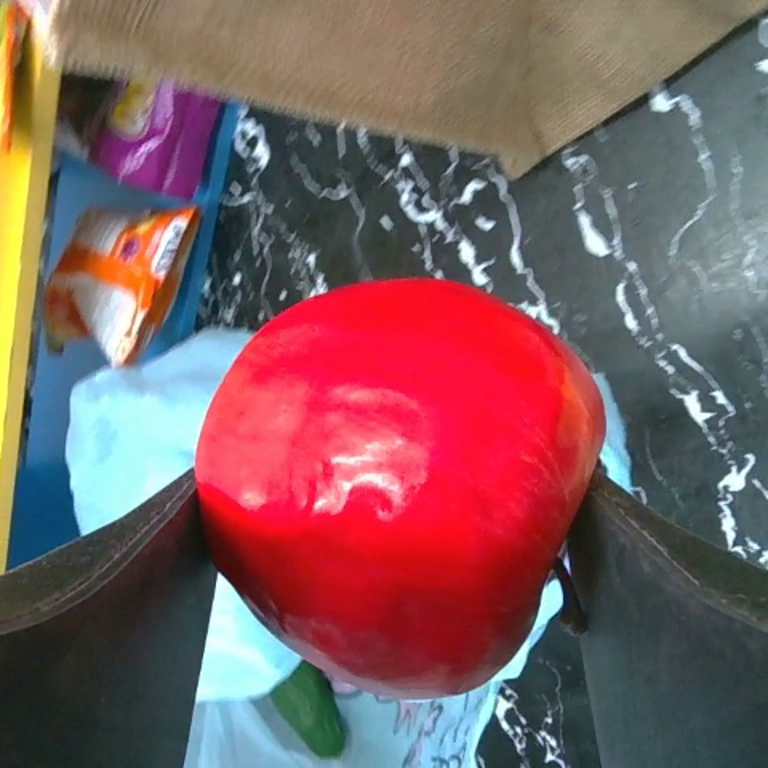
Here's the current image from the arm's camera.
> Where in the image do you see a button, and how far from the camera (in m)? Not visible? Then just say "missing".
missing
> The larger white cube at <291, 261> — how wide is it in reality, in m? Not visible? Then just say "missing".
missing
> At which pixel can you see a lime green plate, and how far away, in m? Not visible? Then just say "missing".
missing
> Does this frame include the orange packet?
Yes
